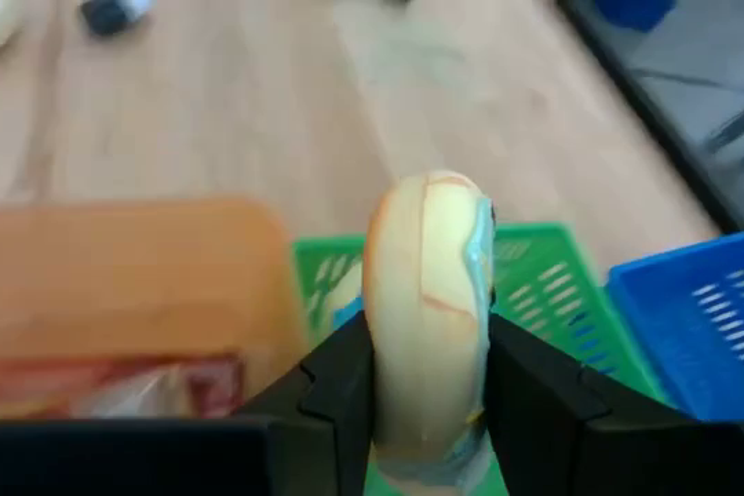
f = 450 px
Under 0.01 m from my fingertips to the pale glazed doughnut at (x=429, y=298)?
no

